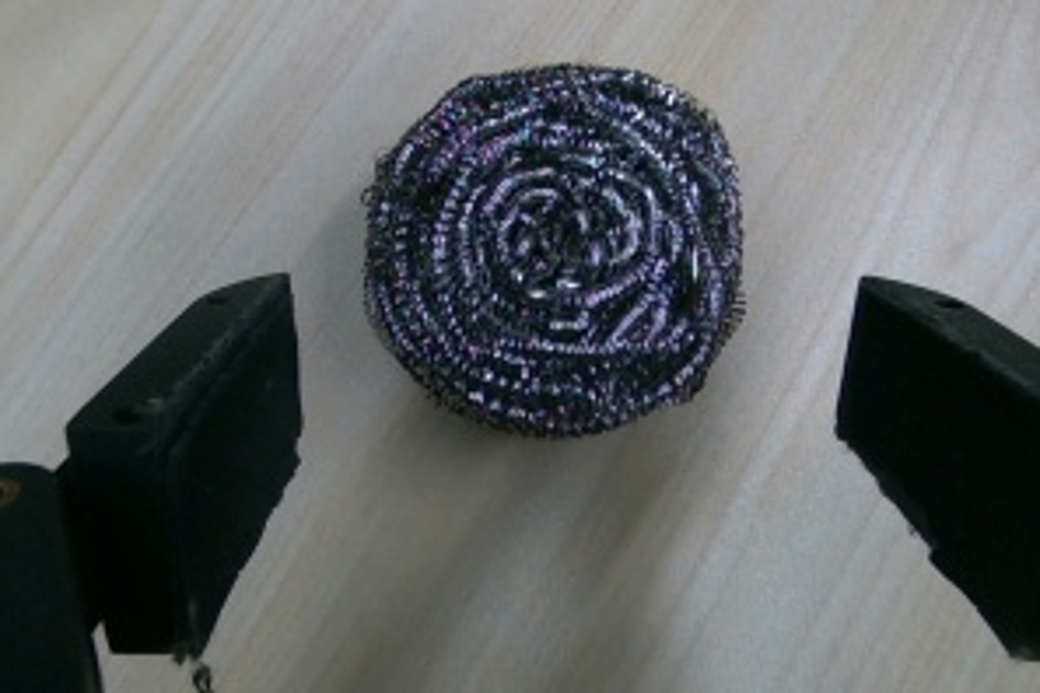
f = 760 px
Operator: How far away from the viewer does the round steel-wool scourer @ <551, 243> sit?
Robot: 10.5 cm
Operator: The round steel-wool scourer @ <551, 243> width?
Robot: 5.4 cm
